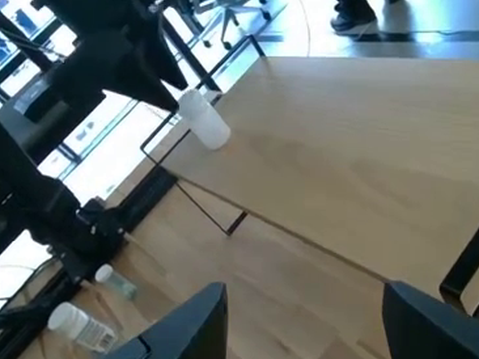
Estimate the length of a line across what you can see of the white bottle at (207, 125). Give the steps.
Real size ≈ 6.5 cm
Endpoints: (183, 95), (222, 144)
Size in pixels = √((222 - 183)² + (144 - 95)²) = 63 px
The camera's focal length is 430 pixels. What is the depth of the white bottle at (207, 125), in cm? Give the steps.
Distance from the camera = focal length × real size / size in pixels = 430 × 6.5 / 63 = 44.4 cm
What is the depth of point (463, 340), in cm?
7.3
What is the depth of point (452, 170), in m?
0.283
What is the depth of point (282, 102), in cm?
45.5
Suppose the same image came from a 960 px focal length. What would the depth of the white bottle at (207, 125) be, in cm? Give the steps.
Distance from the camera = focal length × real size / size in pixels = 960 × 6.5 / 63 = 99.0 cm
